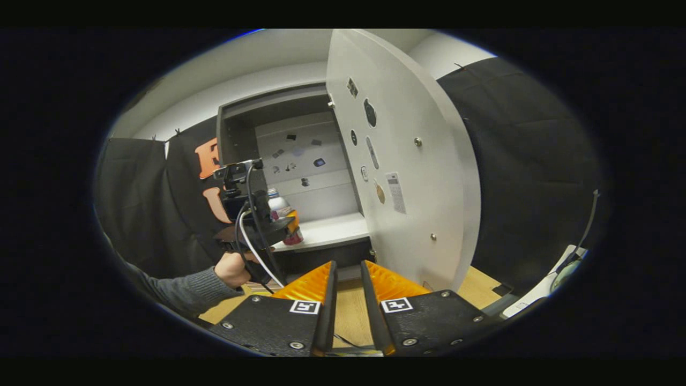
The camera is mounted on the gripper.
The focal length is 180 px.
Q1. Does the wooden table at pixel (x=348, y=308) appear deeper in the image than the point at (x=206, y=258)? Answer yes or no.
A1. No

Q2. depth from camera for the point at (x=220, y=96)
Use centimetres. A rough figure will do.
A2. 88

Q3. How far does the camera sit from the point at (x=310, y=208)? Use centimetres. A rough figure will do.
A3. 92

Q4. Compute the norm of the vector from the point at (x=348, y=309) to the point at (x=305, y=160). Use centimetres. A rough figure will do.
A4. 82

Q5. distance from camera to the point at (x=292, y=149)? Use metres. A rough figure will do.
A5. 0.85

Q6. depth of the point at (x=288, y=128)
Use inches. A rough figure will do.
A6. 32

